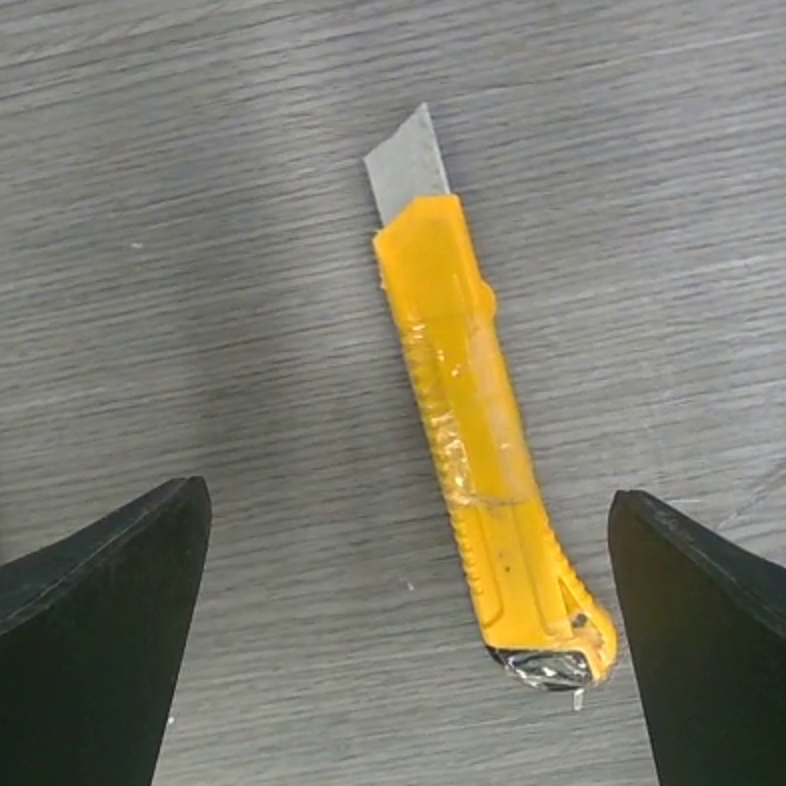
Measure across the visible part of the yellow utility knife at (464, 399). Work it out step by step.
Real span ≈ 14.2 cm
Edges: (374, 148), (569, 689)
Span in the image = √((569 - 374)² + (689 - 148)²) = 575 px
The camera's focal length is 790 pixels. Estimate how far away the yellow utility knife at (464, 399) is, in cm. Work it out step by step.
Depth = focal length × real span / span in the image = 790 × 14.2 / 575 = 19.5 cm
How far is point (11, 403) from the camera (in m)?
0.202
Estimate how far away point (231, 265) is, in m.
0.197
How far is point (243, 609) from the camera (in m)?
0.208
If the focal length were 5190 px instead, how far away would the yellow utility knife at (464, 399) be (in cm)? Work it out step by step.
Depth = focal length × real span / span in the image = 5190 × 14.2 / 575 = 128.2 cm
